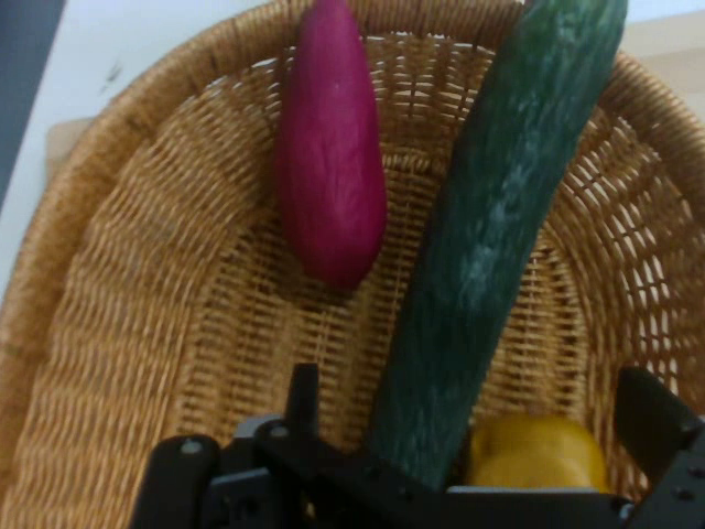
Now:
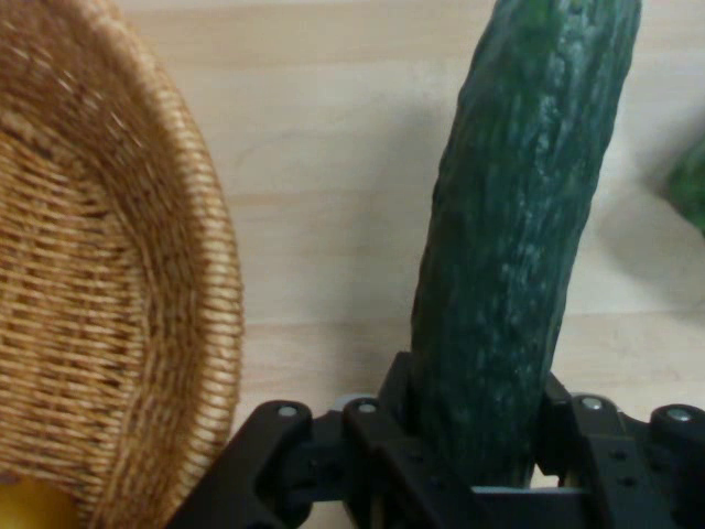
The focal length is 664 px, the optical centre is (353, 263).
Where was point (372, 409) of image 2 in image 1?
on the gripper
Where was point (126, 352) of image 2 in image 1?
[570, 324]
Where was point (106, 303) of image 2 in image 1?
[544, 290]
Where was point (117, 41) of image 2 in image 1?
[625, 67]
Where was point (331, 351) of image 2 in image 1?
out of view
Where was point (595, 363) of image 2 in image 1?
out of view
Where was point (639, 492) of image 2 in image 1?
on the gripper
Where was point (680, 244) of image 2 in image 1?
out of view
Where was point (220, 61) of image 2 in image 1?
hidden
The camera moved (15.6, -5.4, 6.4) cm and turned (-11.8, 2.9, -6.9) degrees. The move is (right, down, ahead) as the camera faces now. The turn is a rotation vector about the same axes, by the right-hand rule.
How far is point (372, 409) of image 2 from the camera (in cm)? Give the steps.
Match in image 1: it moves with the camera, so can't triangulate
Depth by eye ≈ 13.6 cm
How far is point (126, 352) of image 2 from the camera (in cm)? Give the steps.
Match in image 1: (570, 324)
Lens distortion: small
With the camera's turn undone = (570, 324) rotated by (11.8, -2.9, 6.9) degrees = (533, 210)
Disparity in x = 533 - 126 = 407 px
Pixels from centre = 533 - 353 = 180 px
Depth = (focal length × move right - pixels from centre × move ahead) / disparity = (664 × 15.6 - 180 × 6.4) / 407 = (10358.4 - 1152) / 407 = 9206.4 / 407 = 22.6 cm
